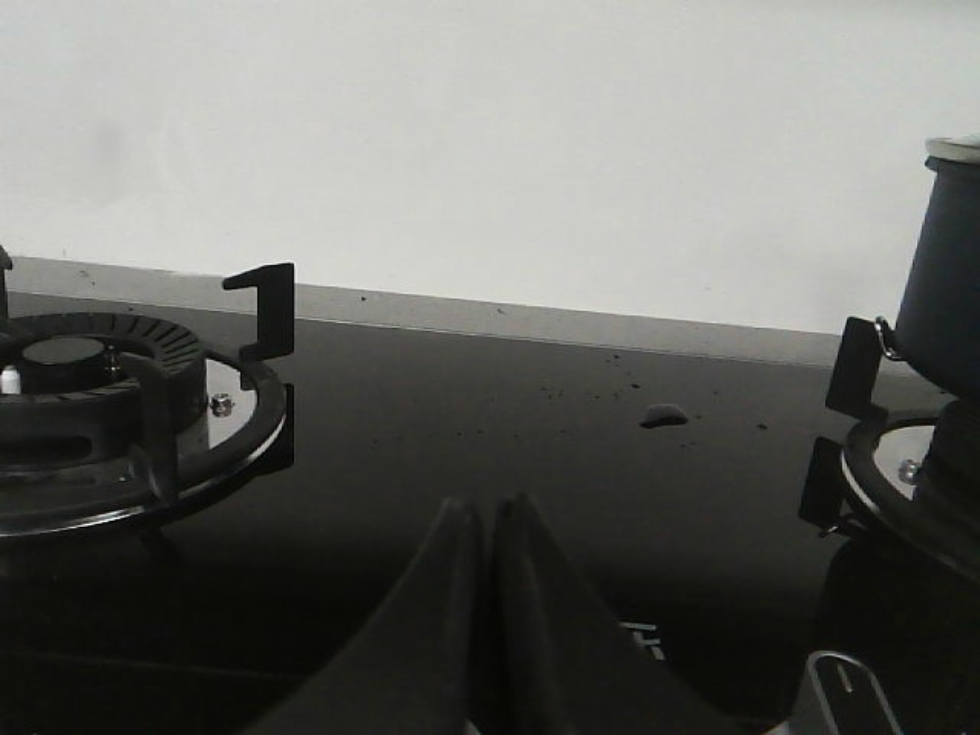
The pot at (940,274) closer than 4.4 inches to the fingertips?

no

